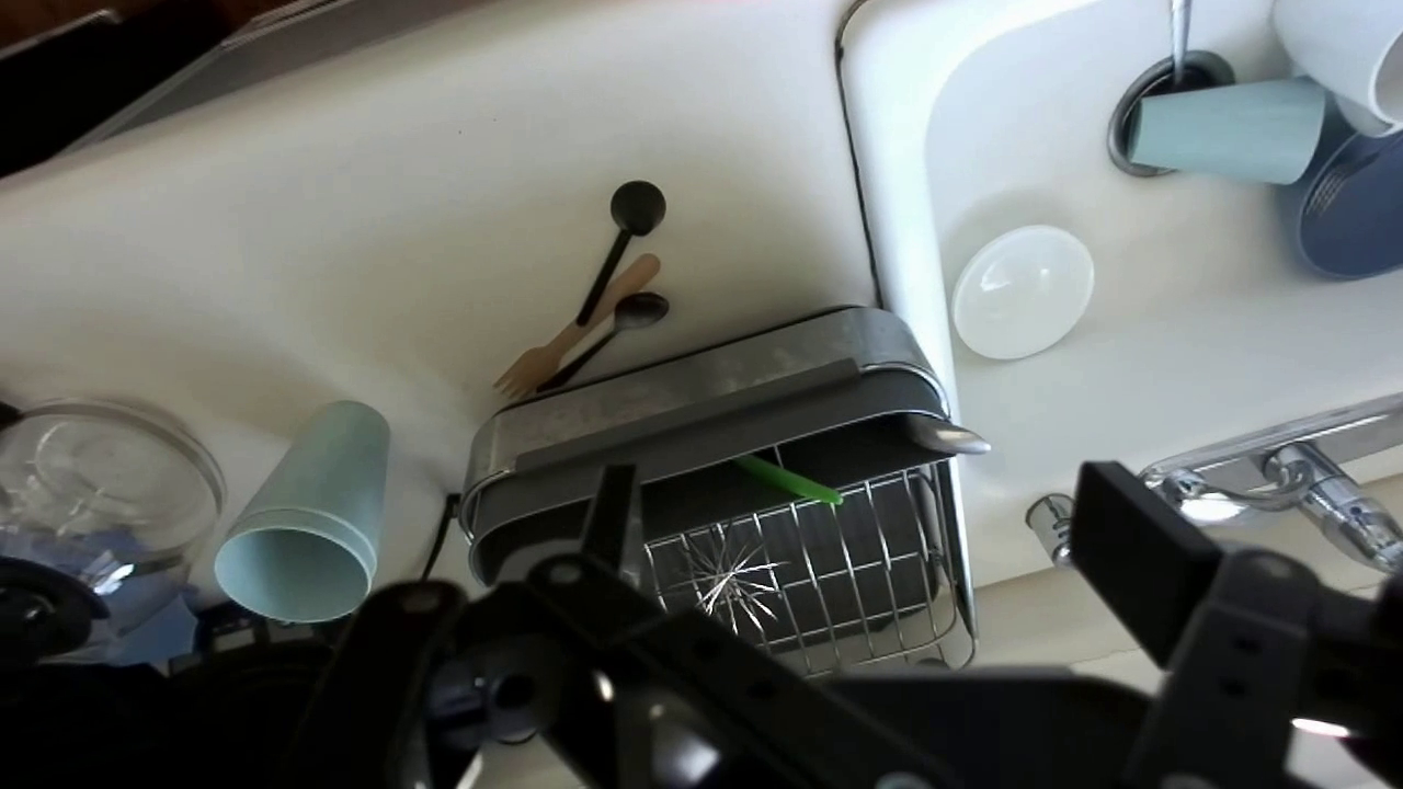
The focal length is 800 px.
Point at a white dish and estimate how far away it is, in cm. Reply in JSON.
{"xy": [1025, 289], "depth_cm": 77.4}
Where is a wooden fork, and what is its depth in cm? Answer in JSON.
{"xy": [581, 328], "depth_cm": 57.0}
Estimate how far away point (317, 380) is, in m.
0.57
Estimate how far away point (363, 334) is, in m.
0.56
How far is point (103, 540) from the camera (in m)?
0.59
